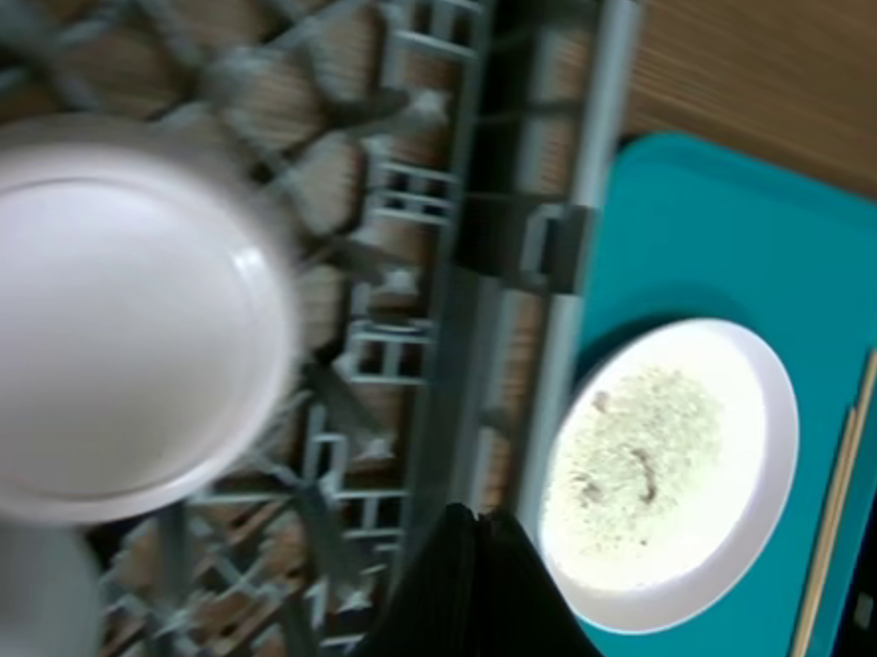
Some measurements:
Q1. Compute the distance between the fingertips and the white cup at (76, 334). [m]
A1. 0.119 m

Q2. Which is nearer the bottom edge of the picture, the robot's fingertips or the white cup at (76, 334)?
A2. the robot's fingertips

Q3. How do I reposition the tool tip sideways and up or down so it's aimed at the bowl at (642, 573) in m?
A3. 0.098 m to the right and 0.238 m down

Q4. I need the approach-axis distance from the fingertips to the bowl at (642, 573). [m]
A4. 0.204 m

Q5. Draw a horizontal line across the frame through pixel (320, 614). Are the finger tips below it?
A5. no

